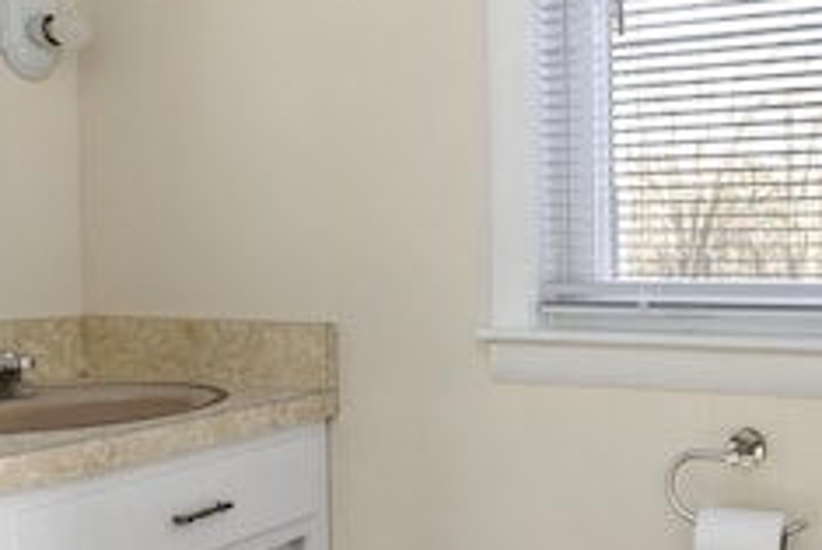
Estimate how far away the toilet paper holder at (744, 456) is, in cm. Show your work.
Opposite edges: (729, 433), (784, 545)
True span ≈ 16.8 cm
Span in the image = √((784 − 729)² + (545 − 433)²) = 125 px
Focal length ≈ 1120 px
Depth = focal length × true span ÷ span in the image = 1120 × 16.8 ÷ 125 = 150.5 cm
